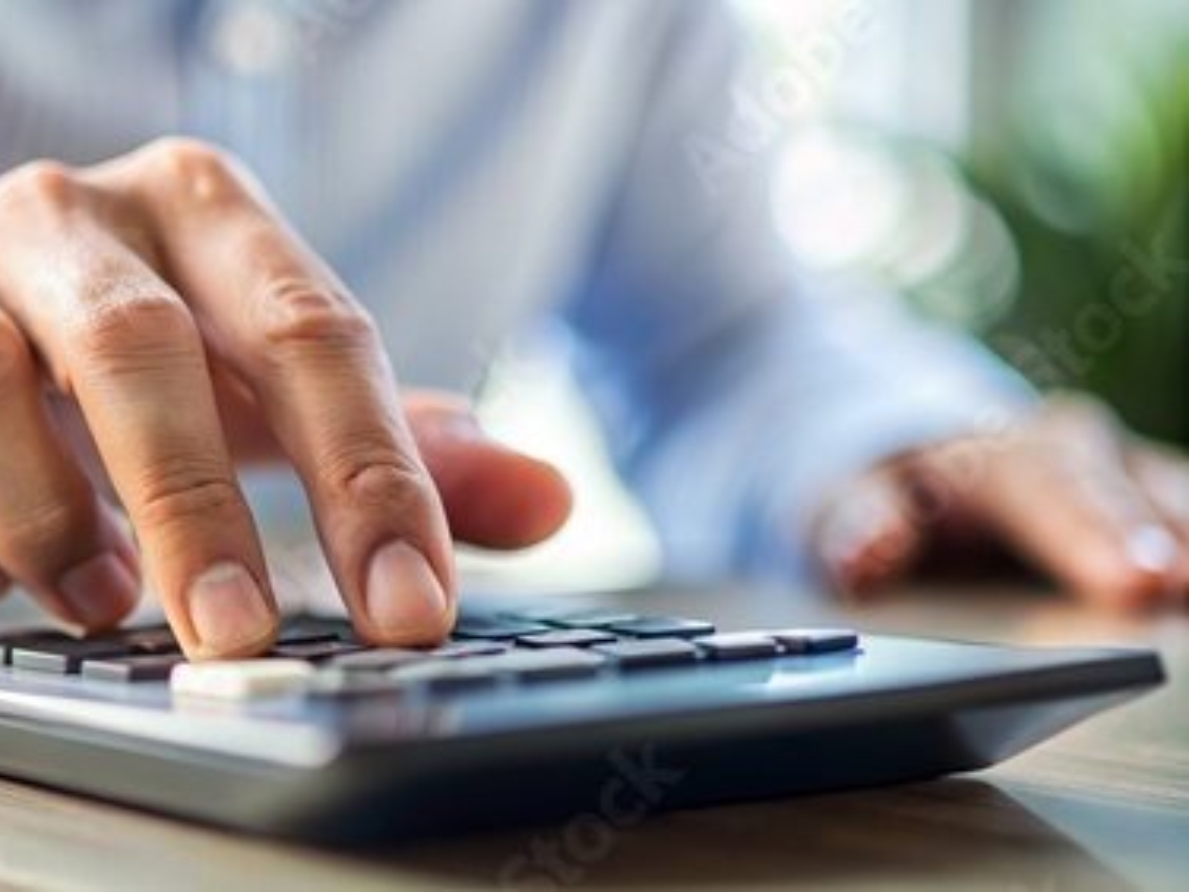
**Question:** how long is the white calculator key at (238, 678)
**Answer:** 2.0 cm.

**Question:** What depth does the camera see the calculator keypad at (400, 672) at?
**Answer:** 41.2 cm.

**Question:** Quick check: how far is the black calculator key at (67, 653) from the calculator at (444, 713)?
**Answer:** 9.5 cm.

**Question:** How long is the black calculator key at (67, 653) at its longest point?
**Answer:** 1.9 cm.

